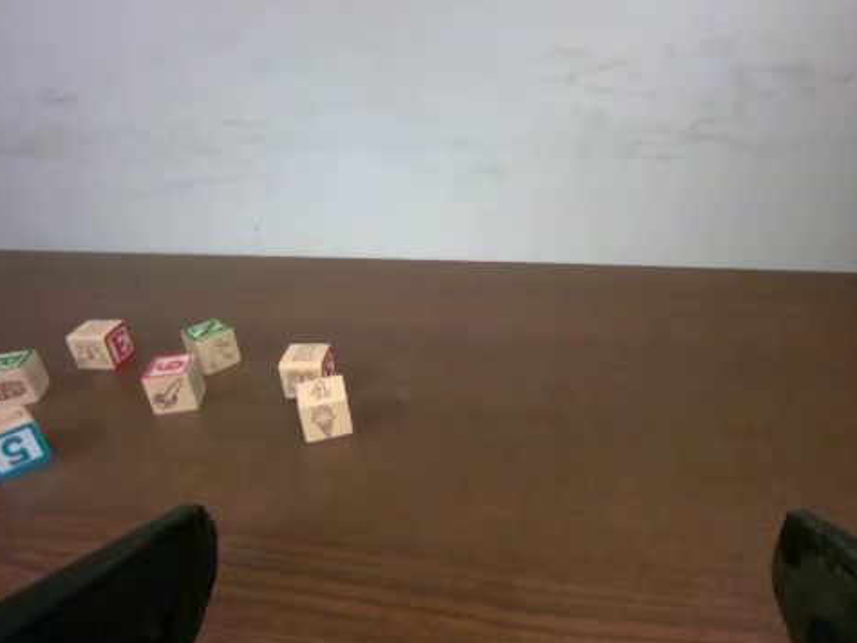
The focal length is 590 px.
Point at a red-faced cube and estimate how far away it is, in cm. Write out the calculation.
Position in the image: (174, 378)
Edge pixels: (169, 356), (178, 410)
Apparent size = √((178 − 169)² + (410 − 356)²) = 55 px
True size ≈ 3.8 cm
Distance = focal length × true size / apparent size = 590 × 3.8 / 55 = 40.8 cm
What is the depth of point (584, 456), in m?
0.37
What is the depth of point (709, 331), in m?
0.51
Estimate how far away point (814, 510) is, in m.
0.33
